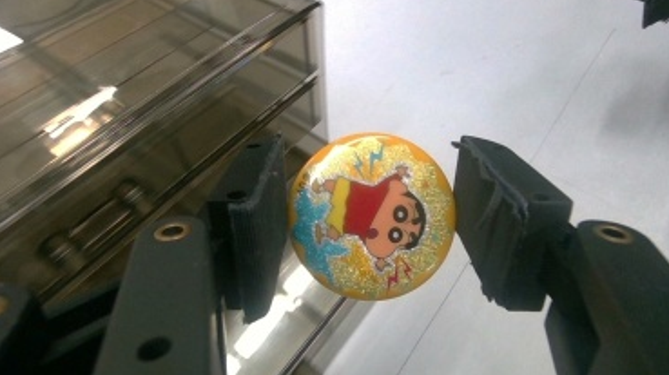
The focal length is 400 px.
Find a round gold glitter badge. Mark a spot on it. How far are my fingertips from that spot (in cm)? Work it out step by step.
Where the fingertips would meet: pixel (362, 187), depth ≈ 10.8 cm
Round gold glitter badge: pixel (372, 212), depth ≈ 9.6 cm
Forward = object depth - fingertip depth = 9.6 - 10.8 = -1.2 cm
Right of the fingertips ≈ 0.2 cm
Down from the fingertips ≈ 0.7 cm
Distance = sqrt(forward^2 + right^2 + down^2) = sqrt((-1.2)^2 + 0.2^2 + 0.7^2) = 1.4 cm
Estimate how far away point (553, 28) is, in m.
0.34
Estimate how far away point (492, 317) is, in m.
0.20
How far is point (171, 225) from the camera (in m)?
0.08
